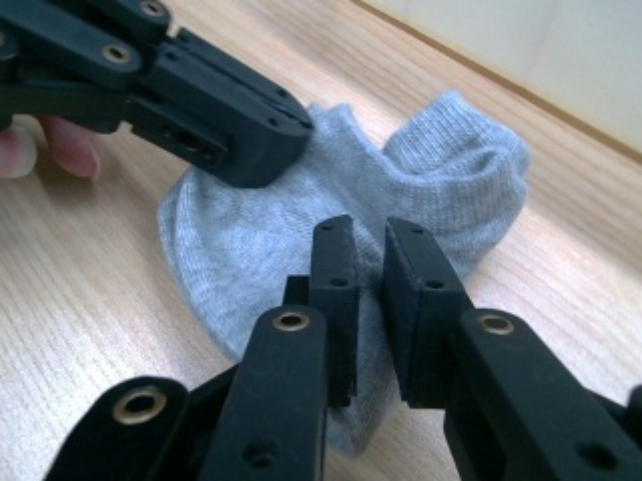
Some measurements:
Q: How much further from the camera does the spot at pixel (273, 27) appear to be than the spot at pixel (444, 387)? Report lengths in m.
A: Roughly 0.115 m.
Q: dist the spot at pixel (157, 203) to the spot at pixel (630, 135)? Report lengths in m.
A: It's about 0.155 m.
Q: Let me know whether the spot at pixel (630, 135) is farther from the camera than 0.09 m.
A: yes
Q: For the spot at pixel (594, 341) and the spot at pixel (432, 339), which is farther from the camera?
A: The spot at pixel (594, 341) is the farther one.
